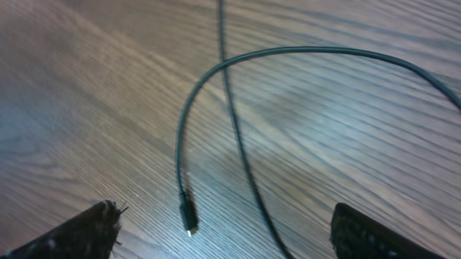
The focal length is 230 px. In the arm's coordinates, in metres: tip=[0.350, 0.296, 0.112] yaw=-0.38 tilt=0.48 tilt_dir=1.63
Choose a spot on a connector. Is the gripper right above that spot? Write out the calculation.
Connector: at (186, 208)
Spot straight below the gripper: (257, 167)
Error right in the image ≈ -0.067 m
Error up in the image ≈ -0.042 m
Image right, in the arm's axes = (cos(yaw), sin(yaw)) = (cos(-0.38), sin(-0.38)) = (0.929, -0.371)
Image up, in the arm's axes = (-sin(yaw), cos(yaw)) = (0.371, 0.929)
Move = error right × image right + error up × image up = -0.067 × (0.929, -0.371) + (-0.042) × (0.371, 0.929) = (-0.078, -0.014) m
Target = tip + move = (0.350, 0.296) + (-0.078, -0.014) = (0.272, 0.282) m
Length of the move = √((-0.078)² + (-0.014)²) = 0.079 m
Lined up (within 0.02 m)? 0.079 ≥ 0.02, so no
